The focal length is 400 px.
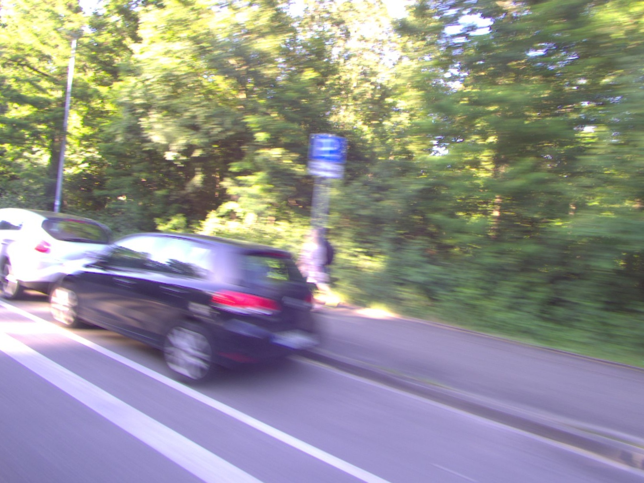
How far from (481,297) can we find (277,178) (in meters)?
6.94

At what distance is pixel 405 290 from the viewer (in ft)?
30.0

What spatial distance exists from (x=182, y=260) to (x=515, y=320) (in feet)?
22.8

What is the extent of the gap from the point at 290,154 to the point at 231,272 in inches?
353

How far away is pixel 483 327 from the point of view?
8041 millimetres

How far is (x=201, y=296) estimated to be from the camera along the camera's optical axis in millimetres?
4126

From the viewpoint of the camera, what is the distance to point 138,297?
468 cm

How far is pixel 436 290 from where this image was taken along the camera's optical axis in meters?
9.15

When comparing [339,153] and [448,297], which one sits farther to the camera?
[448,297]

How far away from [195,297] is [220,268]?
0.39 m

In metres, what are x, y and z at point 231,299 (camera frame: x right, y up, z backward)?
(-0.89, -0.55, -3.95)

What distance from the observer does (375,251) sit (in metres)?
11.2

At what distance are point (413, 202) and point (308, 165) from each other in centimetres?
517

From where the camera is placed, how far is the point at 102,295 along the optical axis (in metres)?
4.96

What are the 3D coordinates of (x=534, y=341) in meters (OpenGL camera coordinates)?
(4.00, -1.80, -7.24)

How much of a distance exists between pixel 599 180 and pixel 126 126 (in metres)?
14.3

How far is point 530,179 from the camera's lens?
7839 millimetres

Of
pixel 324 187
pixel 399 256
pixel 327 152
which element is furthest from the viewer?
pixel 324 187

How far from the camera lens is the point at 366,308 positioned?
8998 mm

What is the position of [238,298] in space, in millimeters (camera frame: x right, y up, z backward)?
(-834, -561, -4043)

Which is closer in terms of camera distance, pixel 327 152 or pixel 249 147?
pixel 327 152

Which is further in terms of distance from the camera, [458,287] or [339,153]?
[458,287]

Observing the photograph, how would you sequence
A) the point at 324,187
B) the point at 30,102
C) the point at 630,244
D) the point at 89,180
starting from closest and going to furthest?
the point at 630,244 → the point at 324,187 → the point at 30,102 → the point at 89,180
